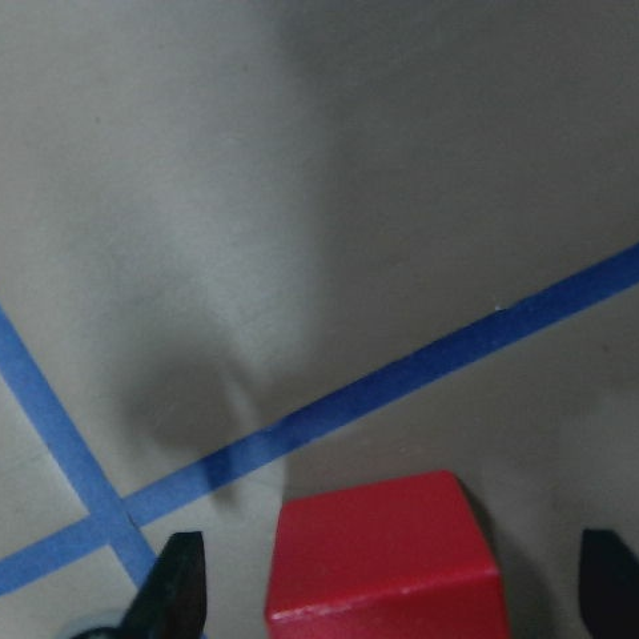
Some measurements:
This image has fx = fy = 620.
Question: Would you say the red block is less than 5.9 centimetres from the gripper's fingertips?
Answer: Yes.

